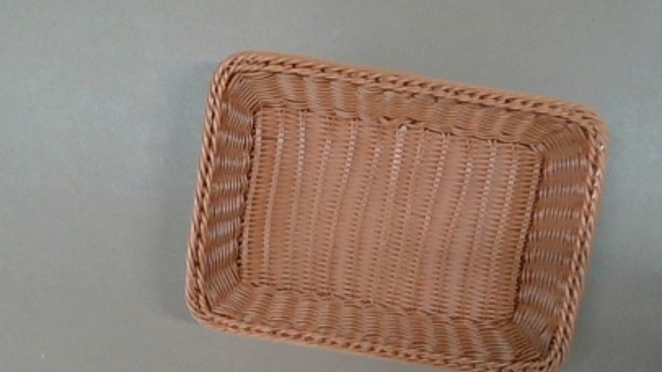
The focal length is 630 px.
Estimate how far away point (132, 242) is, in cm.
61.7
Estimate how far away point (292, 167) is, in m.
0.604
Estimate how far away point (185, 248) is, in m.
0.616
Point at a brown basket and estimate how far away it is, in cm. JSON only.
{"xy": [392, 216], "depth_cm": 60.9}
